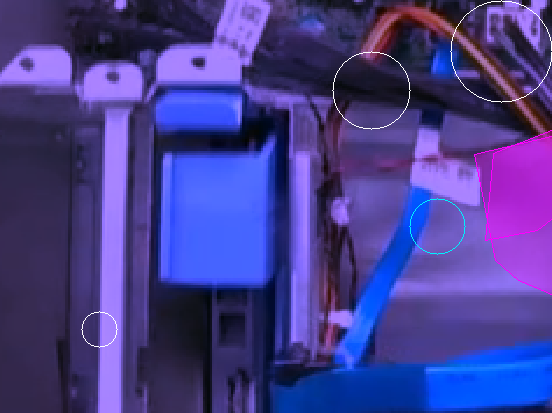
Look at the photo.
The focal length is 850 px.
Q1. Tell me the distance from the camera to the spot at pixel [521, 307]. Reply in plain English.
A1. The spot at pixel [521, 307] has a depth from the camera of 0.326 m.

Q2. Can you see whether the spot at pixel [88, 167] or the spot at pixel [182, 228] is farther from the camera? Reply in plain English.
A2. Of the pair the spot at pixel [88, 167] and the spot at pixel [182, 228], the one farther out is the spot at pixel [88, 167].

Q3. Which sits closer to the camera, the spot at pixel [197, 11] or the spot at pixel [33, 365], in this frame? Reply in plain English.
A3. Comparing the spot at pixel [197, 11] with the spot at pixel [33, 365], the nearer to the camera is the spot at pixel [197, 11].

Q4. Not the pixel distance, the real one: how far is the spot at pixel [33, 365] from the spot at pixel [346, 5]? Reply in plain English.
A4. The real-world distance between the spot at pixel [33, 365] and the spot at pixel [346, 5] is approximately 0.167 m.

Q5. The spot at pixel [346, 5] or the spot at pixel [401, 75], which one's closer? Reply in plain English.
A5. Weighing the spot at pixel [401, 75] against the spot at pixel [346, 5] for camera distance, the nearer is the spot at pixel [401, 75].

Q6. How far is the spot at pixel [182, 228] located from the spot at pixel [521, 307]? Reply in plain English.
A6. The 3D distance between the spot at pixel [182, 228] and the spot at pixel [521, 307] comes to 0.190 m.

